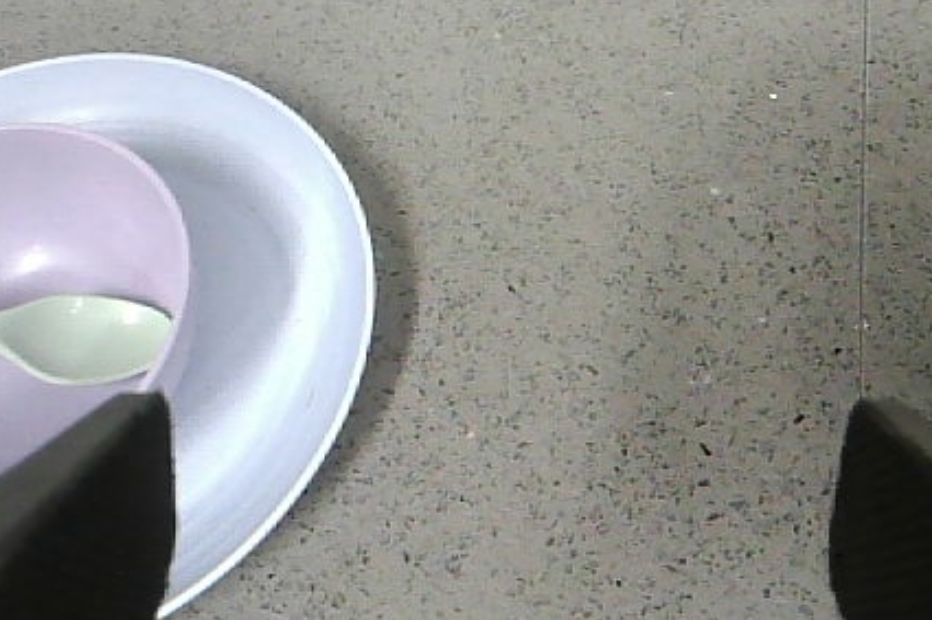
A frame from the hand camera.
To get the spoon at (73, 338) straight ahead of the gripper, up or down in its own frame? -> Move down.
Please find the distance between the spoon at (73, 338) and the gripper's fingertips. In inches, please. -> Close to 11.3 inches.
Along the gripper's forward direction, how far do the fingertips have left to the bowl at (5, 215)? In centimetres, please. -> The bowl at (5, 215) is 27.1 centimetres ahead.
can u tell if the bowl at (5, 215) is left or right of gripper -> Left for the bowl at (5, 215).
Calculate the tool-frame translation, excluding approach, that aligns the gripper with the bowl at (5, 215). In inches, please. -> It's 7.3 inches left and 2.9 inches down.
